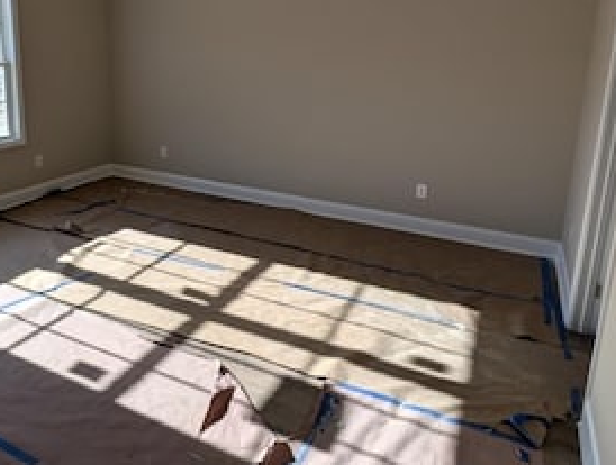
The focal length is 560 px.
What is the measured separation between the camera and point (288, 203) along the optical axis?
5123 mm

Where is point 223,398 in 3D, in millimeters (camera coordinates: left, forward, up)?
(403, 2638, -710)

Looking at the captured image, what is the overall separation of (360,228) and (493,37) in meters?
1.79

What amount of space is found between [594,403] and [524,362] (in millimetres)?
573

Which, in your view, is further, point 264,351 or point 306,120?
point 306,120

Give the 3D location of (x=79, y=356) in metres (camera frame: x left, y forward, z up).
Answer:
(1.18, 2.86, -0.60)

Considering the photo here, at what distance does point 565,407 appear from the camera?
2.86m

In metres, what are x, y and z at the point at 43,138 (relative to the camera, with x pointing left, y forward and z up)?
(2.49, 4.92, 0.90)

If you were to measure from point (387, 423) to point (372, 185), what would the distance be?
246 centimetres

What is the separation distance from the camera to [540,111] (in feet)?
13.5

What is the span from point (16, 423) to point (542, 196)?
144 inches

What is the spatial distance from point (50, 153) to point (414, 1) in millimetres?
3524

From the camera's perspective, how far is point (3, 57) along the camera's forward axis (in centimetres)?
439

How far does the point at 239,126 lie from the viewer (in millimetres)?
5097

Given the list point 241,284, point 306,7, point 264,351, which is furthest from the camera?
point 306,7

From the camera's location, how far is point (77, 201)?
500 centimetres

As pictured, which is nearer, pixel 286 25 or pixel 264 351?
pixel 264 351

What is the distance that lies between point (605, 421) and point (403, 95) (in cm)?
273

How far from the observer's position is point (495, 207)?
14.7 ft

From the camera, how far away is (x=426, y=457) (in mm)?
2482

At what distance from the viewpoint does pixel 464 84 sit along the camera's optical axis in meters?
4.22

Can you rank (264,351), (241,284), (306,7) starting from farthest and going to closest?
(306,7) > (241,284) > (264,351)
